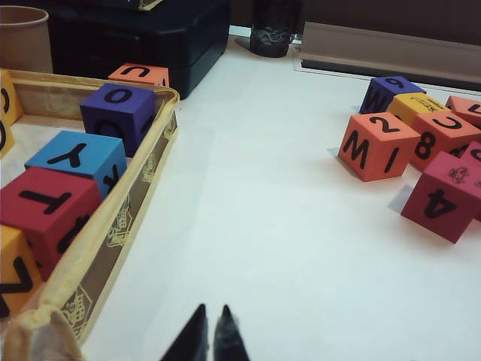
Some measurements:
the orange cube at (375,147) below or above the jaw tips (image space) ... above
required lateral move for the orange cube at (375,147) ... right
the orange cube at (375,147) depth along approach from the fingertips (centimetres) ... 24.1
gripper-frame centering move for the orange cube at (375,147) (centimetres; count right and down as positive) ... [13.1, 5.2]
